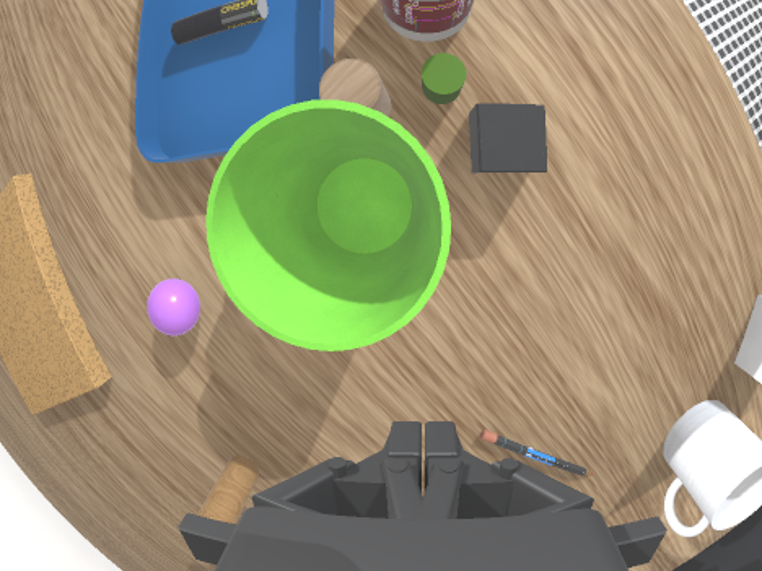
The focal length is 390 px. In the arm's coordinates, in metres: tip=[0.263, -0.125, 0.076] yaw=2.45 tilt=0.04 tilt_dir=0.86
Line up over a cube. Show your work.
Cube: pixel (508, 139)
Where the gripper would land: (424, 300)
Error right in the image ≈ 0.042 m
Error up in the image ≈ 0.100 m
Image right, in the arm's axes = (cos(yaw), sin(yaw)) = (cos(2.45), sin(2.45)) = (-0.770, 0.638)
Image up, in the arm's axes = (-sin(yaw), cos(yaw)) = (-0.638, -0.770)
Move = error right × image right + error up × image up = 0.042 × (-0.770, 0.638) + 0.100 × (-0.638, -0.770) = (-0.096, -0.050) m
New position = tip + move = (0.263, -0.125) + (-0.096, -0.050) = (0.167, -0.175) m
Length of the move = √((-0.096)² + (-0.050)²) = 0.108 m
Lined up before the move (within 0.02 m)? 0.108 ≥ 0.02, so no
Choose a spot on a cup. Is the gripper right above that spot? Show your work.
Cup: pixel (328, 225)
Where the gripper would land: (424, 300)
Error right in the image ≈ -0.060 m
Error up in the image ≈ 0.050 m
Image right, in the arm's axes = (cos(yaw), sin(yaw)) = (cos(2.45), sin(2.45)) = (-0.770, 0.638)
Image up, in the arm's axes = (-sin(yaw), cos(yaw)) = (-0.638, -0.770)
Move = error right × image right + error up × image up = -0.060 × (-0.770, 0.638) + 0.050 × (-0.638, -0.770) = (0.014, -0.077) m
New position = tip + move = (0.263, -0.125) + (0.014, -0.077) = (0.277, -0.202) m
Length of the move = √(0.014² + (-0.077)²) = 0.078 m
Lined up (within 0.02 m)? 0.078 ≥ 0.02, so no
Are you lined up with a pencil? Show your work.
Pencil: pixel (531, 453)
Where the gripper would land: (424, 300)
Error right in the image ≈ 0.085 m
Error up in the image ≈ -0.124 m
Image right, in the arm's axes = (cos(yaw), sin(yaw)) = (cos(2.45), sin(2.45)) = (-0.770, 0.638)
Image up, in the arm's axes = (-sin(yaw), cos(yaw)) = (-0.638, -0.770)
Move = error right × image right + error up × image up = 0.085 × (-0.770, 0.638) + (-0.124) × (-0.638, -0.770) = (0.014, 0.150) m
New position = tip + move = (0.263, -0.125) + (0.014, 0.150) = (0.277, 0.025) m
Length of the move = √(0.014² + 0.150²) = 0.151 m
Lined up (within 0.02 m)? 0.151 ≥ 0.02, so no
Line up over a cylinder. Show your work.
Cylinder: pixel (355, 85)
Where the gripper would land: (424, 300)
Error right in the image ≈ -0.032 m
Error up in the image ≈ 0.122 m
Image right, in the arm's axes = (cos(yaw), sin(yaw)) = (cos(2.45), sin(2.45)) = (-0.770, 0.638)
Image up, in the arm's axes = (-sin(yaw), cos(yaw)) = (-0.638, -0.770)
Move = error right × image right + error up × image up = -0.032 × (-0.770, 0.638) + 0.122 × (-0.638, -0.770) = (-0.053, -0.114) m
New position = tip + move = (0.263, -0.125) + (-0.053, -0.114) = (0.210, -0.239) m
Length of the move = √((-0.053)² + (-0.114)²) = 0.126 m
Lined up before the move (within 0.02 m)? 0.126 ≥ 0.02, so no
